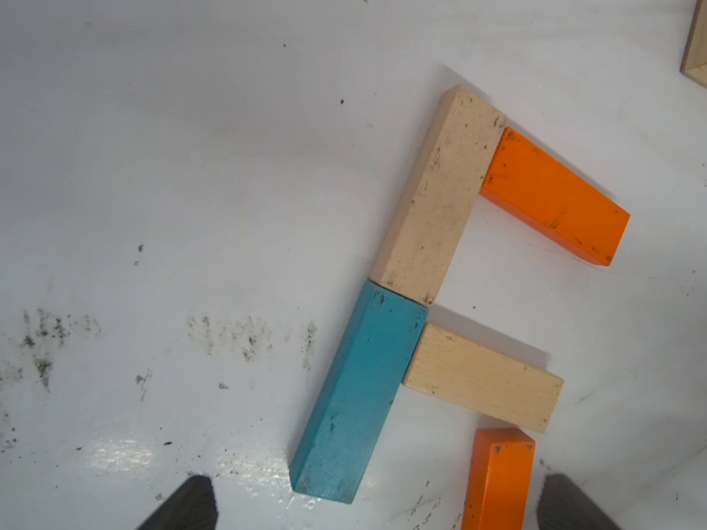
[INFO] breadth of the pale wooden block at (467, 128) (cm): 3.1
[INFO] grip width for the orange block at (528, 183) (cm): 3.2
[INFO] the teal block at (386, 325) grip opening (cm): 3.1
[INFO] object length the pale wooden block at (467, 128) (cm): 8.8
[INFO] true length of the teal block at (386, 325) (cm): 8.9
